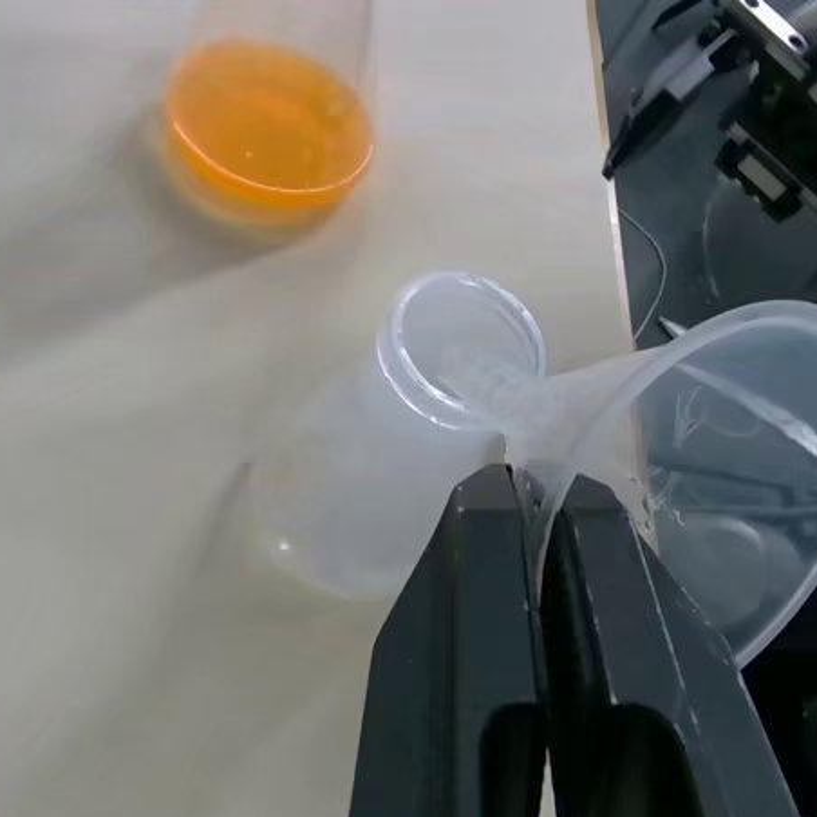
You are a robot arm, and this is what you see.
Question: How far away from the viewer does the orange liquid sit in mm? Digits only.
Answer: 344

Question: What's the minimum gripper opening that fits around the orange liquid in mm? Digits only.
Answer: 97

